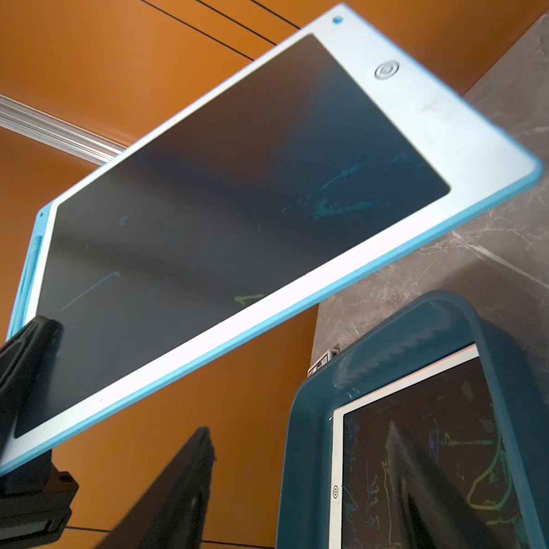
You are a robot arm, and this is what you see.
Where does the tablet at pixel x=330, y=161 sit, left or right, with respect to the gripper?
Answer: Right
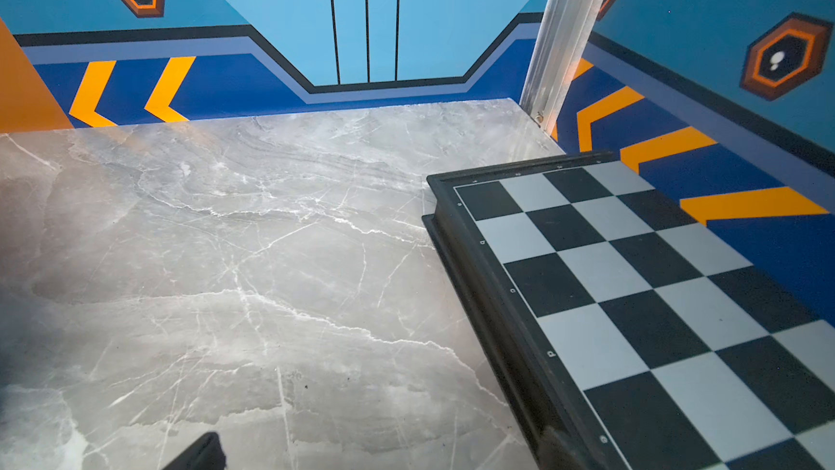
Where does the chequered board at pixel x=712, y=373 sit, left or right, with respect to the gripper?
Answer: Right
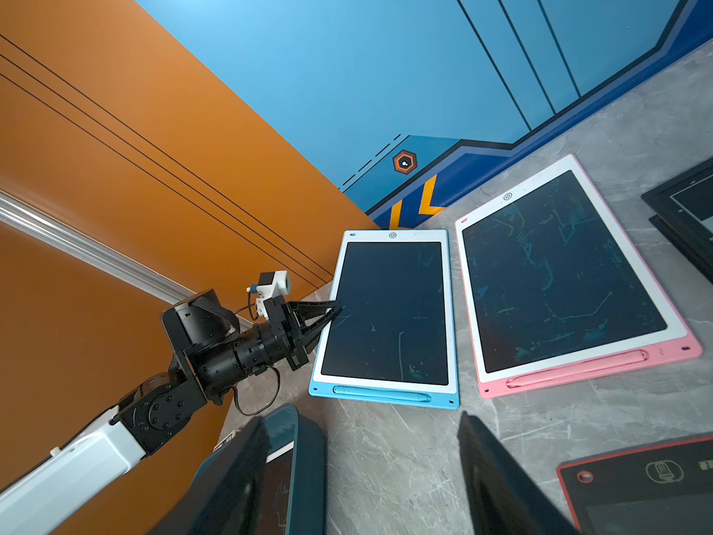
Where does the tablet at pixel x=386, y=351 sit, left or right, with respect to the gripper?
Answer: Right
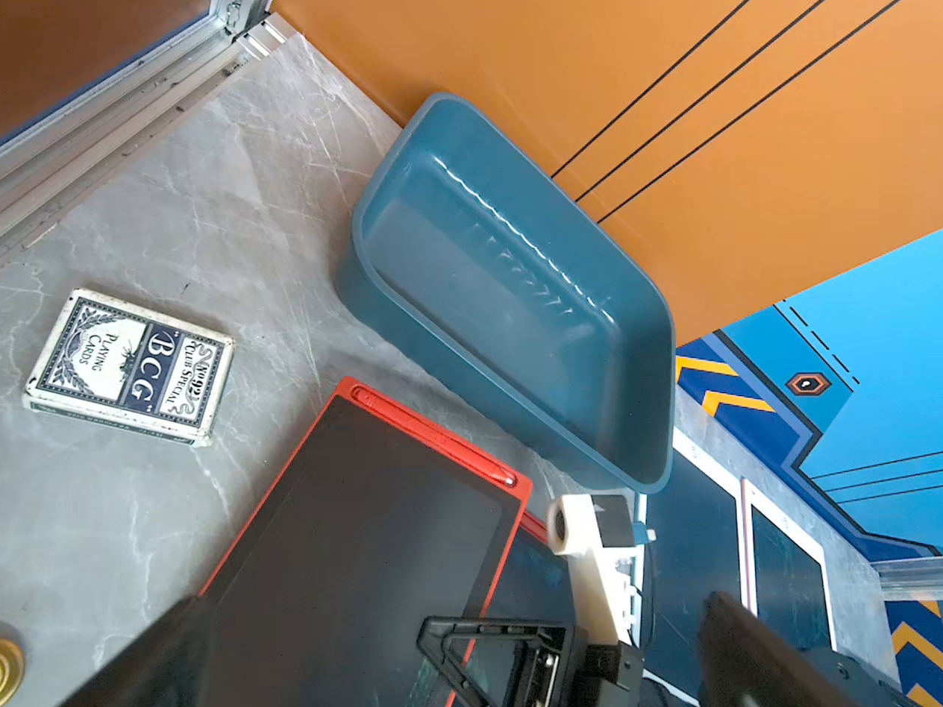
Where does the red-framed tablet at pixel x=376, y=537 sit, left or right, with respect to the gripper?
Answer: Left
